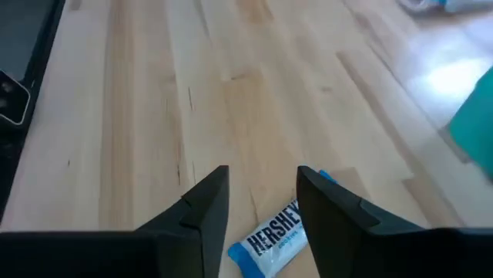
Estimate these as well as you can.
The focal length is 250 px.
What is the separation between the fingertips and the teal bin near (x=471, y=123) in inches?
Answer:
Approximately 7.4 inches.
